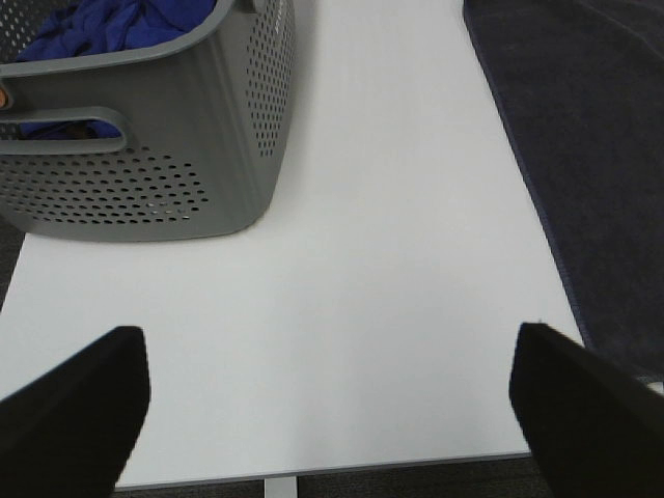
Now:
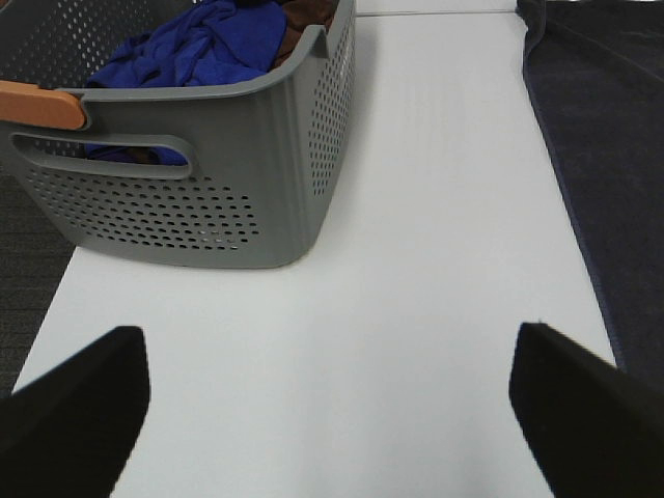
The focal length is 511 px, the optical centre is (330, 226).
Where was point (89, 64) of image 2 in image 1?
[15, 42]
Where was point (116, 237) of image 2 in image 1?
[64, 218]
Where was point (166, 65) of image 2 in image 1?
[97, 36]
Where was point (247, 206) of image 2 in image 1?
[192, 174]
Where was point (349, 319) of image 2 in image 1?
[308, 275]
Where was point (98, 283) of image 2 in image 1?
[51, 267]
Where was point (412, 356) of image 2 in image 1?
[372, 304]
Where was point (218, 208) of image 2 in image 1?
[162, 178]
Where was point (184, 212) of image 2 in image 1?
[127, 185]
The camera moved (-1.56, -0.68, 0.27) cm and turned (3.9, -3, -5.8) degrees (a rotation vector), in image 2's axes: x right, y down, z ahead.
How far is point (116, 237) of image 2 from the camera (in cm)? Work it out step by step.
In image 1: (64, 218)
Lens distortion: small
With the camera's turn undone = (64, 218) rotated by (-3.9, 3, 5.8) degrees = (98, 228)
Parallax in x = 98 - 116 = -18 px
Pixels from centre = 98 - 330 = -232 px
Depth = (focal length * move right - pixels from centre * move ahead) / parallax = (511 * (-1.56) - (-232) * 0.27) / (-18) = (-797.16 - (-62.64)) / (-18) = -734.52 / (-18) = 40.8 cm
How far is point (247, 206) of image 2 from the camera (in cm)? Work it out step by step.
In image 1: (192, 174)
Lens distortion: small
With the camera's turn undone = (192, 174) rotated by (-3.9, 3, 5.8) degrees = (225, 197)
Parallax in x = 225 - 247 = -22 px
Pixels from centre = 225 - 330 = -105 px
Depth = (focal length * move right - pixels from centre * move ahead) / parallax = (511 * (-1.56) - (-105) * 0.27) / (-22) = (-797.16 - (-28.35)) / (-22) = -768.81 / (-22) = 34.9 cm
